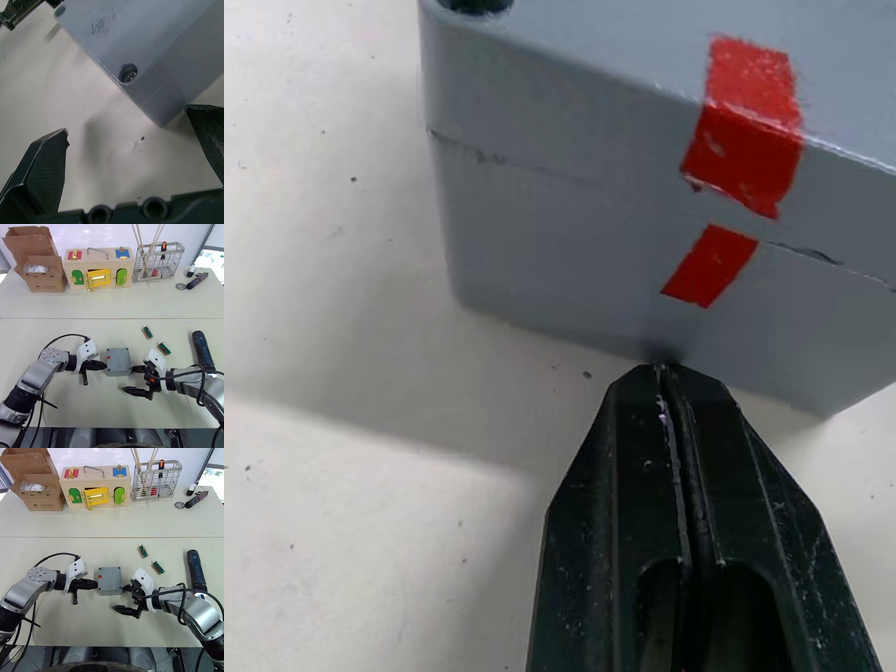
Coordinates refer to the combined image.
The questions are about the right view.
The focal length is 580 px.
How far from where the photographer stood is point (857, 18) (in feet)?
0.190

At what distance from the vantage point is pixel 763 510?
0.060 m

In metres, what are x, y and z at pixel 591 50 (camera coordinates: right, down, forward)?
(0.003, -0.025, 0.050)

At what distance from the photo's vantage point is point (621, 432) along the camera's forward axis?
7.4cm

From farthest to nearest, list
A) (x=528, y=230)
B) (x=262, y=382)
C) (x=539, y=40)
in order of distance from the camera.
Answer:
(x=262, y=382) → (x=528, y=230) → (x=539, y=40)

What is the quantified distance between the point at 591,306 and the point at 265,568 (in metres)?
0.060

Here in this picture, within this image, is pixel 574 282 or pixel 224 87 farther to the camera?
pixel 224 87

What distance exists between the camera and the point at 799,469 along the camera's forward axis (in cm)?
9.7

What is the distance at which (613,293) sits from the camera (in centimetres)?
7.9

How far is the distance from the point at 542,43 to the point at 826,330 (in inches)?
1.94

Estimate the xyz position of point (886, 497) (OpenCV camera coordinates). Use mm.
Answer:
(57, 28, 96)

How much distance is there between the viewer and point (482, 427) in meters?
0.094

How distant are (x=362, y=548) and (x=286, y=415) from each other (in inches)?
0.94

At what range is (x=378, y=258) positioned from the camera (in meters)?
0.102

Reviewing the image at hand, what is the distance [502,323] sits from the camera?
10.1cm

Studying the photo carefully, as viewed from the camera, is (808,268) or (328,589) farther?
(328,589)

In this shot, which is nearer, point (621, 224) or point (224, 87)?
point (621, 224)

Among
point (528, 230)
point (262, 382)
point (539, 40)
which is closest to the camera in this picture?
point (539, 40)

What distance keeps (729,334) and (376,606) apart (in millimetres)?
63

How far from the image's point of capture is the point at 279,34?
120mm

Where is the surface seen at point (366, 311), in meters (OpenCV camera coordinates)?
(-0.032, -0.004, 0.098)

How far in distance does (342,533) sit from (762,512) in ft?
0.199

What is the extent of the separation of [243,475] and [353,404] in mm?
18
